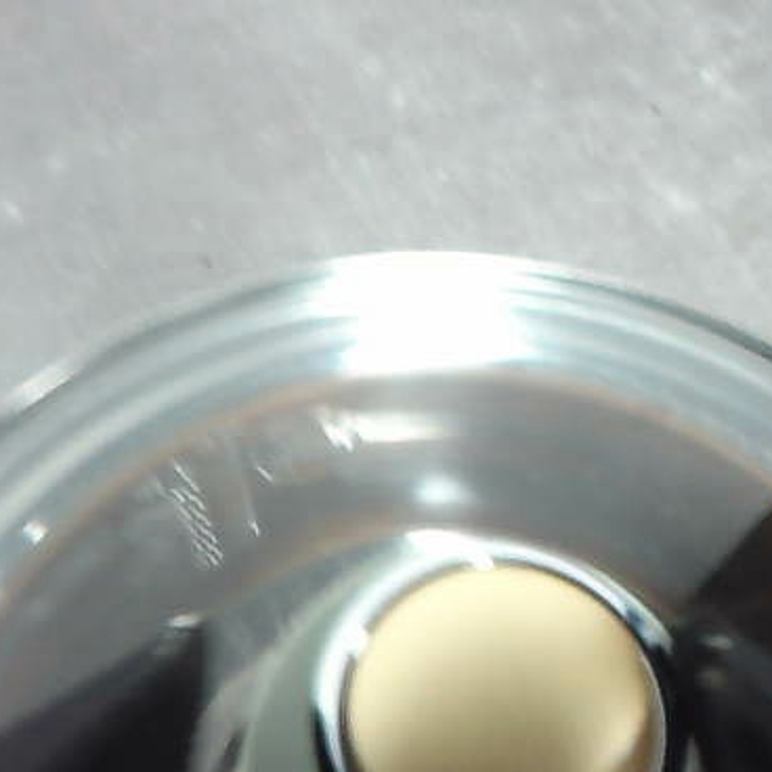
- which way in the cam pic up or down so the jaws face the lid seen at (422,601)
Tell me briefly.
- Up from the camera's view.
